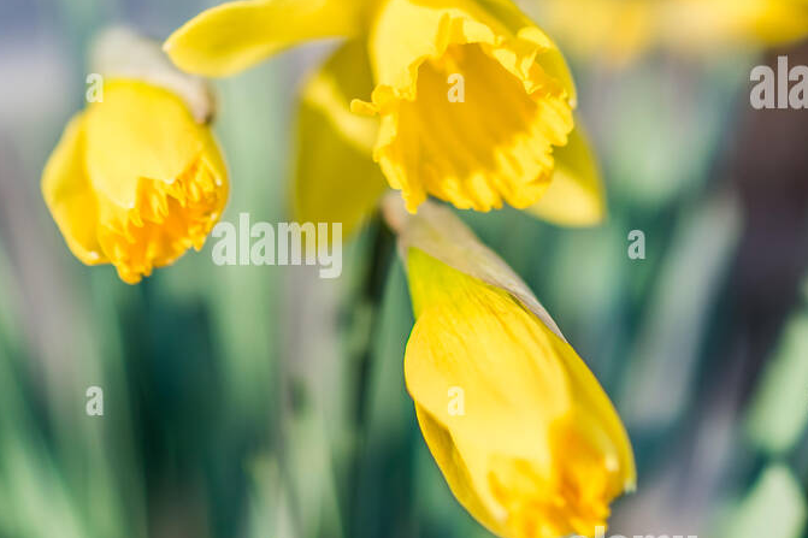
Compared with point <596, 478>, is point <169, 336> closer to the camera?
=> No
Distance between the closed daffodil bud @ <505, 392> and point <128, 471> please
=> It comes to 120 mm.
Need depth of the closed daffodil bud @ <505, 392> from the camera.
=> 189 mm, roughly.
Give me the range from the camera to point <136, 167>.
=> It's 185 mm away.
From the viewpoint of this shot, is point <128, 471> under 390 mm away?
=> Yes
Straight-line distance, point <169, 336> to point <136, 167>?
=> They're about 104 mm apart.
